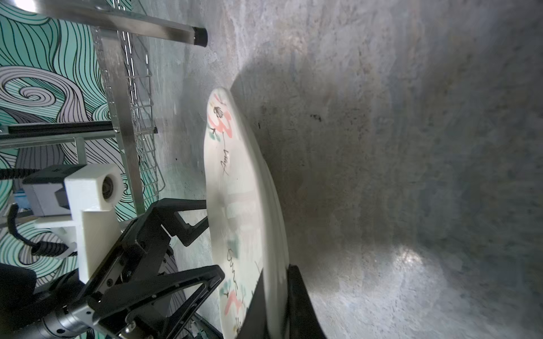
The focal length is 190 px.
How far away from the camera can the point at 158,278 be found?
0.145 m

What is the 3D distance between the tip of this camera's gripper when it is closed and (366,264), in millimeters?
53

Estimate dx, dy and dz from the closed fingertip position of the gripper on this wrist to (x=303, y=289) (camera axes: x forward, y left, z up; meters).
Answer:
(-0.025, -0.010, 0.009)

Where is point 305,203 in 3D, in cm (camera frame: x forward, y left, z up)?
(13.6, -1.9, -2.5)

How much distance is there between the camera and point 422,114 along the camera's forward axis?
77 millimetres

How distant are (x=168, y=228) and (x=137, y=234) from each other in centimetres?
5.0

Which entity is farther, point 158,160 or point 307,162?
point 158,160

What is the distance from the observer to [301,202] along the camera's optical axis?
13.9cm

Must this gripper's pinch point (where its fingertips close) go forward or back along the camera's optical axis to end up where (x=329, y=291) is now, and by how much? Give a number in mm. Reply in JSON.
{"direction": "forward", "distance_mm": 41}

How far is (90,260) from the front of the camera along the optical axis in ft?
0.514

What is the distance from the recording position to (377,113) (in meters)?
0.089

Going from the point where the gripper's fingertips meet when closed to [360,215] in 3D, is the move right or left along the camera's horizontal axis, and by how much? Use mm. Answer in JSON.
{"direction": "right", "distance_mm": 46}

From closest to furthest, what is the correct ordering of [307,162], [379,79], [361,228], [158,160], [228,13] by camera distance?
[379,79] → [361,228] → [307,162] → [228,13] → [158,160]

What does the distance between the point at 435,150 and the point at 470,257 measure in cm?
4.1

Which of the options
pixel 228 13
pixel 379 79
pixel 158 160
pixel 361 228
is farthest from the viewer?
pixel 158 160

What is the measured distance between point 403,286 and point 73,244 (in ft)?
0.814

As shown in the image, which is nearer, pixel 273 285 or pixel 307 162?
pixel 273 285

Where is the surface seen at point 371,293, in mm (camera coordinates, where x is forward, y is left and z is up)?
(110, -53, -69)

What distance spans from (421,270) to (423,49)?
0.089 meters

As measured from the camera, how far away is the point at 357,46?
9.0cm

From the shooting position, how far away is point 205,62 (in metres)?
0.212

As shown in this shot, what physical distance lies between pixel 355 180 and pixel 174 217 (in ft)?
0.722

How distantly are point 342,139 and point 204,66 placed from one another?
187 mm

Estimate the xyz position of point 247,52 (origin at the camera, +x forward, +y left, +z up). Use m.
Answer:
(0.153, 0.026, 0.085)

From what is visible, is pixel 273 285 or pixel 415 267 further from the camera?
pixel 415 267

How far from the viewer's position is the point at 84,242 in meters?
0.150

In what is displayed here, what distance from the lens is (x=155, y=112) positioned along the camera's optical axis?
1.515 ft
